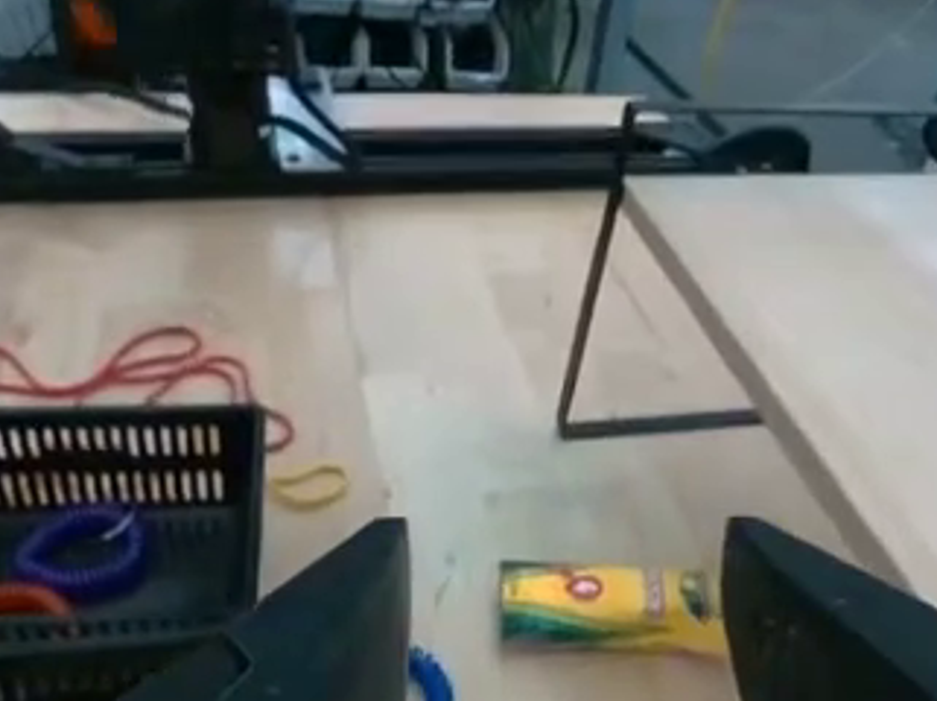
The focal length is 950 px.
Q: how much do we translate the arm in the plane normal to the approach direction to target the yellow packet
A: 46 mm to the right and 162 mm down
